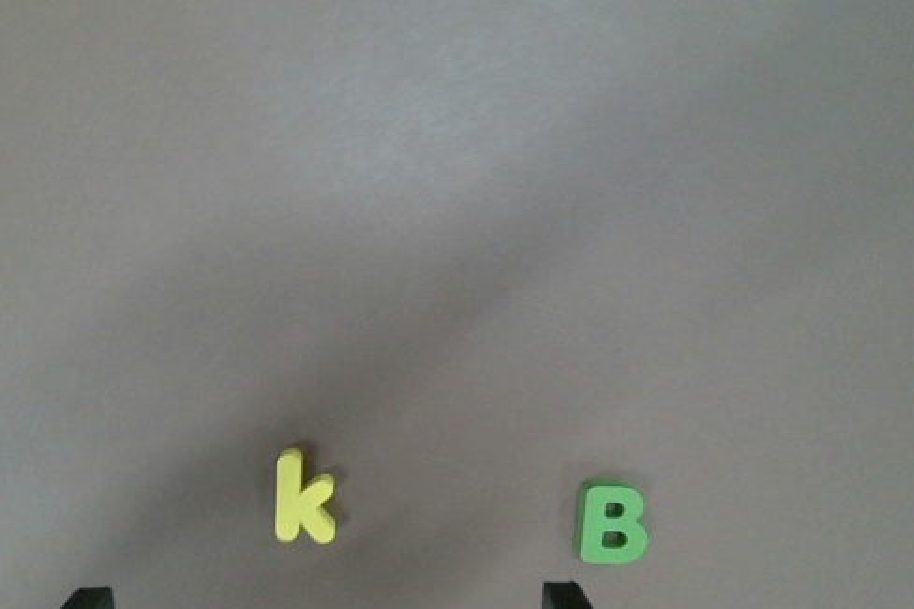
If the image were mistakenly rotated a full 360 degrees, which side of centre would the yellow letter near (301, 501) land on, left or right?
left
From the camera's view, which side of the gripper is the chunky bright green toy letter near (612, 538) on, left or right?
right
Which side of centre, right or left, is the only one the yellow letter near (301, 501) is absent from?
right
If a left-to-right scan line sweeps across the photo, does it pass the gripper before or after the chunky bright green toy letter near (612, 538)?
before
